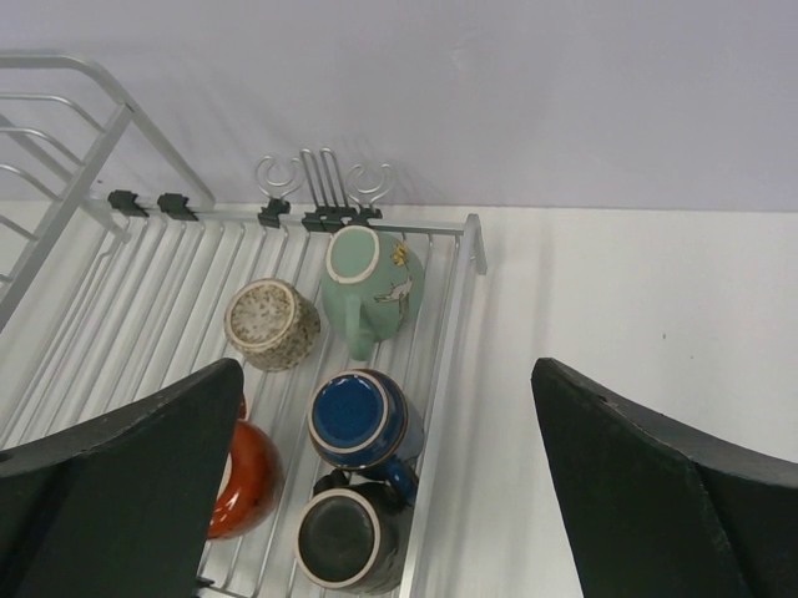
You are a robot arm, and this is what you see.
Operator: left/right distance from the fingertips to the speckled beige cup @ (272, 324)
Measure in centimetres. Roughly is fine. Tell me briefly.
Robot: 9 centimetres left, roughly.
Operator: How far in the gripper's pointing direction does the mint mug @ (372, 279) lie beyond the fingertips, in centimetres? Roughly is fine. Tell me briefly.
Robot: Roughly 16 centimetres.
